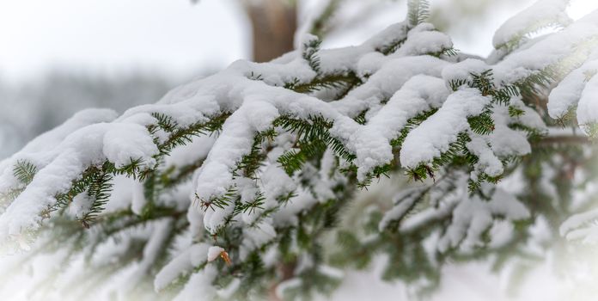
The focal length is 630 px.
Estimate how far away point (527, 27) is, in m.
1.04
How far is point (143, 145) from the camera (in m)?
0.86
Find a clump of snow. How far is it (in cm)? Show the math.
Location: (442, 128)
Opposite edges: (402, 164), (479, 93)
Apparent size = sqrt((479 - 402)^2 + (164 - 93)^2) = 105 px
Real size: about 14.0 cm
Distance from the camera = focal length * real size / apparent size = 630 * 14.0 / 105 = 84.0 cm
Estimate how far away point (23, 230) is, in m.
0.82
